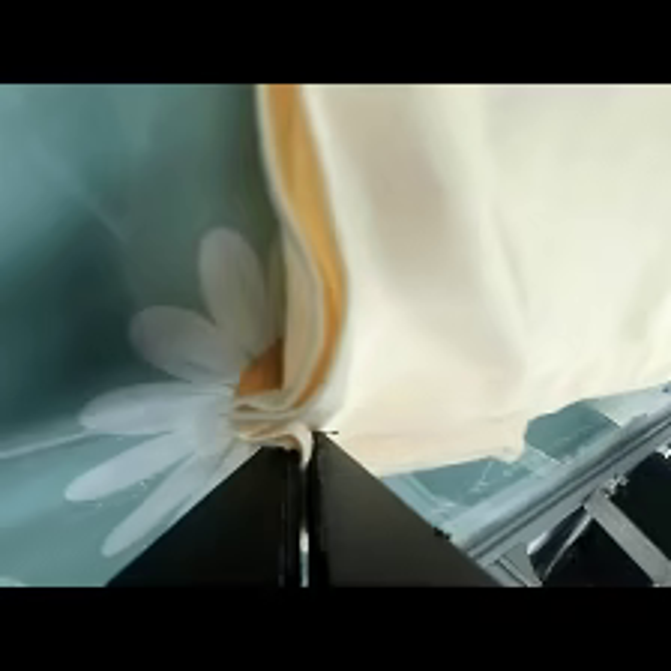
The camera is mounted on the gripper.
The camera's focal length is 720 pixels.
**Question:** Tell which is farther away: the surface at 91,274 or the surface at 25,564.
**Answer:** The surface at 25,564

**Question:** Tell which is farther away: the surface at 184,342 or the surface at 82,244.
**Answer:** The surface at 184,342

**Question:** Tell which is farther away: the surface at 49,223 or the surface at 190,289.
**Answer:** The surface at 190,289

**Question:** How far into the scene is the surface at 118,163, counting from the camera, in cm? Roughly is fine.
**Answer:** Approximately 12 centimeters

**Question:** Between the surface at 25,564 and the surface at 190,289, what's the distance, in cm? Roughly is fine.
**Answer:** Approximately 8 centimeters

